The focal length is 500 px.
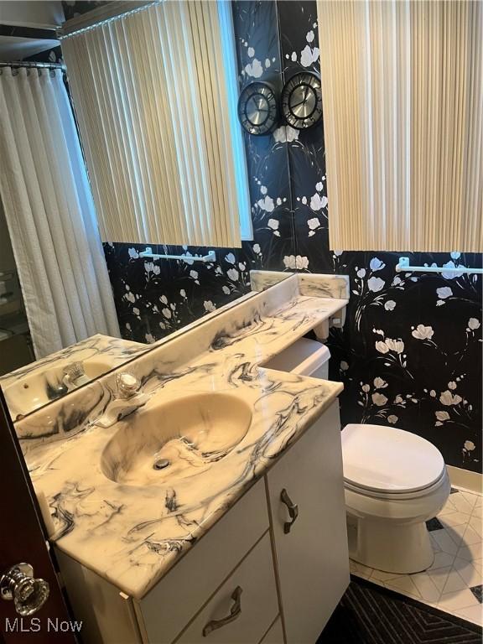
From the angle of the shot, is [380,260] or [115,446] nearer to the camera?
[115,446]

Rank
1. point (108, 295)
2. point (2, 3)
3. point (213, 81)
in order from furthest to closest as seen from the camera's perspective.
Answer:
point (213, 81)
point (108, 295)
point (2, 3)

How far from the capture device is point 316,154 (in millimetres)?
2053

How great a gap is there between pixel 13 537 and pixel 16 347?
0.53 metres

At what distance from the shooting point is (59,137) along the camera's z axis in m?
1.25

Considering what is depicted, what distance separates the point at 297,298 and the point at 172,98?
3.22 feet

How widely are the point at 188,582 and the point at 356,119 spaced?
166 centimetres

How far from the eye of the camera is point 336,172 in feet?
6.56

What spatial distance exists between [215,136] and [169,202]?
1.21 feet

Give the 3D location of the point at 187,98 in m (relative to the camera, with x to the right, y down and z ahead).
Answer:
(-0.19, -0.78, 1.75)

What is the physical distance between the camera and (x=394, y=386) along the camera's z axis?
7.21ft

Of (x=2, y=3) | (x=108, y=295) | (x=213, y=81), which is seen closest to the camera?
(x=2, y=3)

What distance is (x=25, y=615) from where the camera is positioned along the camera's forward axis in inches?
29.5

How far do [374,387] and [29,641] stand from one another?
5.74 ft

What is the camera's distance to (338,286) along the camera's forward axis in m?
2.17

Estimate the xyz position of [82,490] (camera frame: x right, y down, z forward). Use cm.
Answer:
(-33, 35, 106)

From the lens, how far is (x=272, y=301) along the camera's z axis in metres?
2.09

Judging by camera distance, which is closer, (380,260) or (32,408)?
(32,408)

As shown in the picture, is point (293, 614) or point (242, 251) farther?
point (242, 251)

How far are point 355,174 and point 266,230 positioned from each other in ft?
1.44

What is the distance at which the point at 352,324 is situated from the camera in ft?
7.28

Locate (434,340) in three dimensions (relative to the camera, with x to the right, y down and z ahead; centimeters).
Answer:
(78, 8, 203)

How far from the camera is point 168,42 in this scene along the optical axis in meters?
1.67
